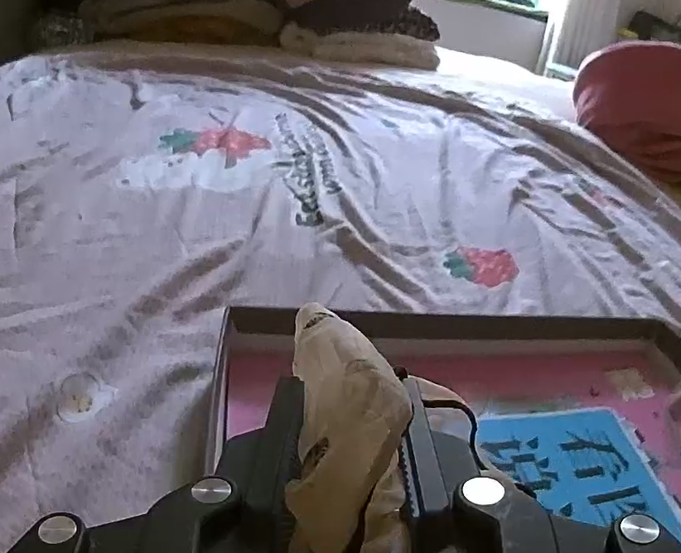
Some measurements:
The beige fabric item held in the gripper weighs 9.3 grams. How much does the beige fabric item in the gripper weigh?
The beige fabric item weighs 9.3 grams.
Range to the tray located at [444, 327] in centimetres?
29.6 centimetres.
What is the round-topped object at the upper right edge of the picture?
A red cushion or pillow
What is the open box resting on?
A bed with a printed sheet
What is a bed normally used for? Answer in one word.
Sleeping
